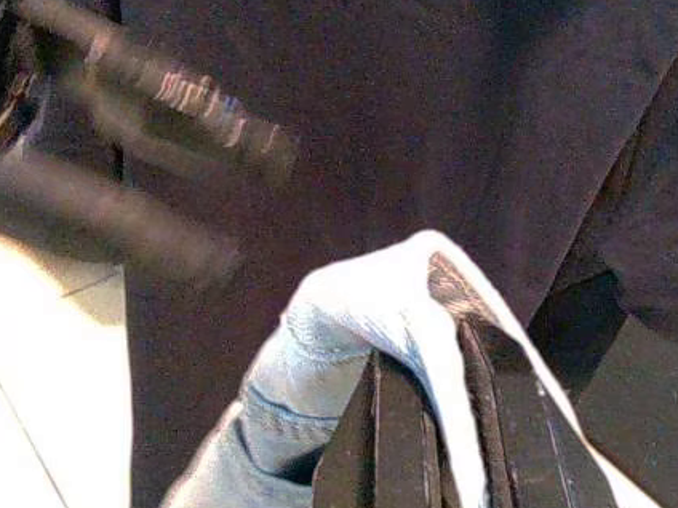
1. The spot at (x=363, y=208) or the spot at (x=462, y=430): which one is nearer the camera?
Comparing how far the spot at (x=363, y=208) and the spot at (x=462, y=430) are from the camera, the nearer is the spot at (x=462, y=430).
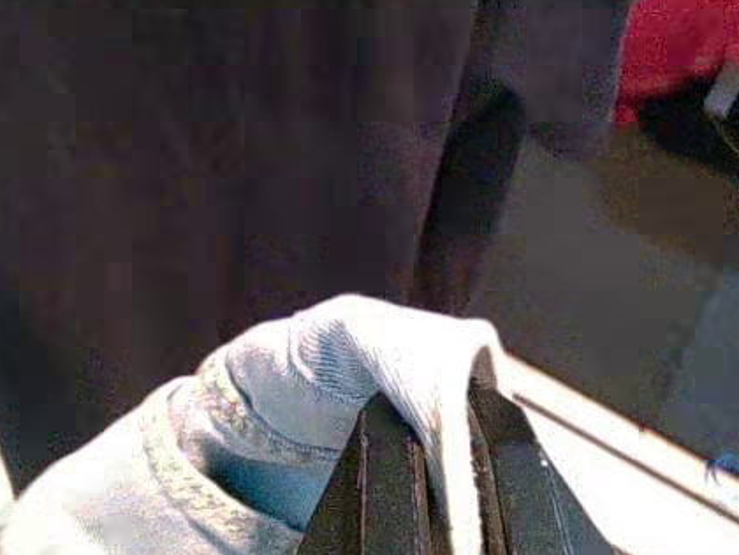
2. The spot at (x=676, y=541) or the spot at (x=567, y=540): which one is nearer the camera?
Comparing how far the spot at (x=676, y=541) and the spot at (x=567, y=540) are from the camera, the nearer is the spot at (x=567, y=540).
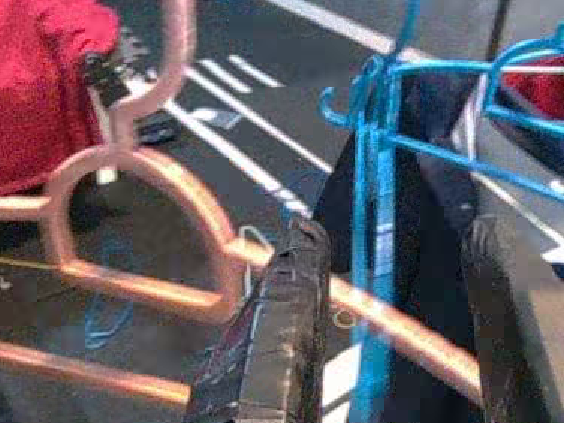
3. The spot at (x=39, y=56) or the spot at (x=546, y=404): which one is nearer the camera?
Comparing how far the spot at (x=39, y=56) and the spot at (x=546, y=404) are from the camera, the nearer is the spot at (x=546, y=404).
